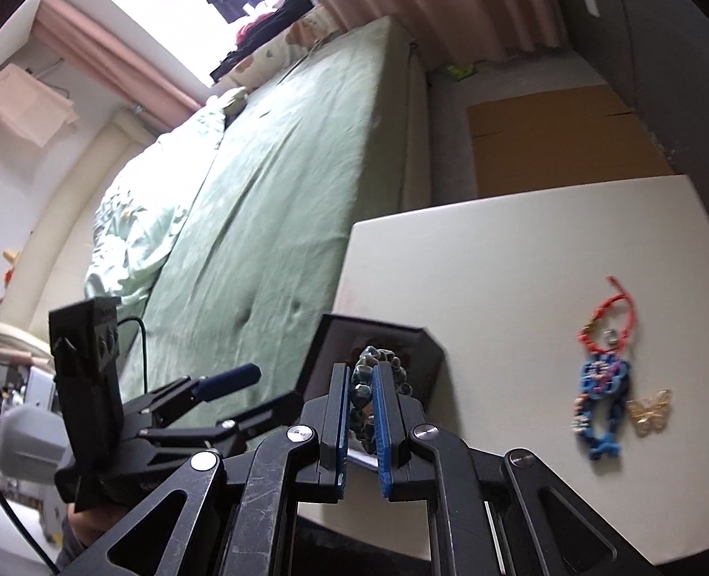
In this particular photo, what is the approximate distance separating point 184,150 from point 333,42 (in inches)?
33.39

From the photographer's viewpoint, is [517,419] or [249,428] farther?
[517,419]

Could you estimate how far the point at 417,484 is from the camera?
2.53 inches

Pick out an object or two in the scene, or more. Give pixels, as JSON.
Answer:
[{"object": "gold butterfly", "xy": [649, 411]}, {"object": "red cord bracelet", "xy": [606, 315]}]

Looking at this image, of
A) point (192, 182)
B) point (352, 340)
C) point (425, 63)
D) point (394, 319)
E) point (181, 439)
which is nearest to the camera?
point (181, 439)

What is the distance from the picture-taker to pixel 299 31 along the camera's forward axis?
1.196 m

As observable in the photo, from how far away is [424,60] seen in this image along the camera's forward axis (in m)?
1.212

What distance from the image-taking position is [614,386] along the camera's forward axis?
0.512 ft

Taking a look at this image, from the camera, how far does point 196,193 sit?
1.015 metres

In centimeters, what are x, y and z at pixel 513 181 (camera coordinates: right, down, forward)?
(47.6, -32.2, 81.4)

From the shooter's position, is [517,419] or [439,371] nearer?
[517,419]

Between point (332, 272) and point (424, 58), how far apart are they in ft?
4.652

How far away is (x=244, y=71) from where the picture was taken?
1442mm

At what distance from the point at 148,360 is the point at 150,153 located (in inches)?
41.89

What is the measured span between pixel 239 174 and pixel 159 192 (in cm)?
39.7

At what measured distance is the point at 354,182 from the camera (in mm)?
480

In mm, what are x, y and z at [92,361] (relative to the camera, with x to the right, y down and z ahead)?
(-129, 35, 110)

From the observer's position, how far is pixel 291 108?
2.878ft
